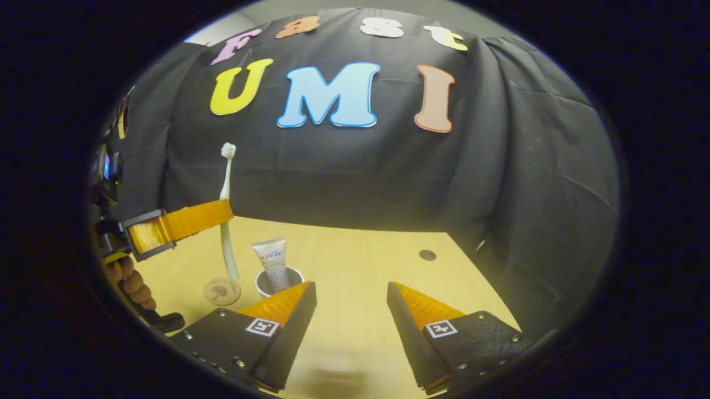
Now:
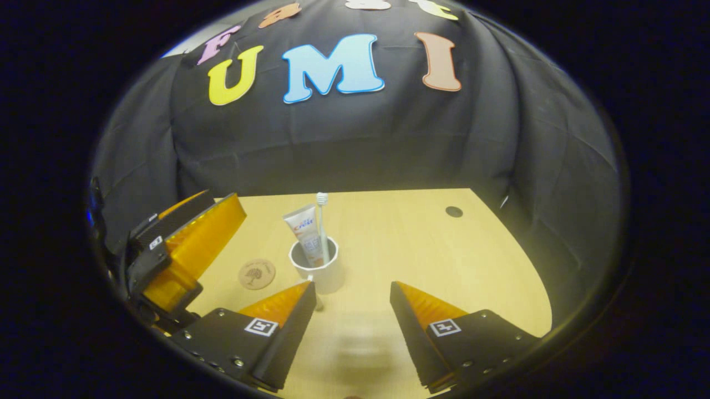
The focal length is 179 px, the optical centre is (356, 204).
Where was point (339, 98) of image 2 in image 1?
[330, 130]
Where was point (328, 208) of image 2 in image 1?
[301, 239]
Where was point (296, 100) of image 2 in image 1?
[289, 125]
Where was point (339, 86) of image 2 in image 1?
[332, 117]
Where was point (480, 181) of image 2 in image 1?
[458, 226]
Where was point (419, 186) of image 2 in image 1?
[395, 226]
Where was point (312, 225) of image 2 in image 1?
[280, 257]
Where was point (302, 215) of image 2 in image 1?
[271, 246]
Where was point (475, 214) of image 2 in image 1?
[448, 258]
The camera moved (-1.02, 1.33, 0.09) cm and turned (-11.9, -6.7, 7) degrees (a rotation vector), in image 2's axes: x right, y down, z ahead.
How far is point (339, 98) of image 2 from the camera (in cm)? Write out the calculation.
In image 1: (330, 130)
Lens distortion: too large to triangulate
Depth by eye ~ 52.1 cm
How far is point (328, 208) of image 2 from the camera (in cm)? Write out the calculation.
In image 1: (301, 239)
Lens distortion: small
With the camera's turn undone = (301, 239) rotated by (11.9, 6.7, -7) degrees = (326, 206)
Disparity in x = 326 - 328 = -2 px, too small to triangulate
Depth by eye ~ 55.7 cm
